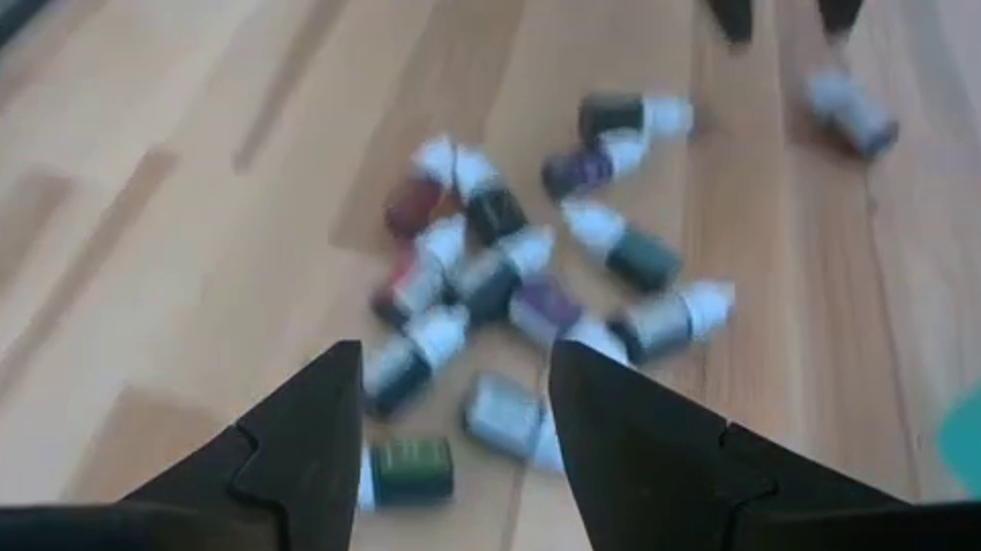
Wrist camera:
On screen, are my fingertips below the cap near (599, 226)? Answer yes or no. yes
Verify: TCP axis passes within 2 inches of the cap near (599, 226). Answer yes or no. no
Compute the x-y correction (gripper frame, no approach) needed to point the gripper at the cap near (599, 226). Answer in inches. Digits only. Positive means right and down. 2.6, 0.8
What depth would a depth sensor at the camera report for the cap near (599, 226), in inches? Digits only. 9.6
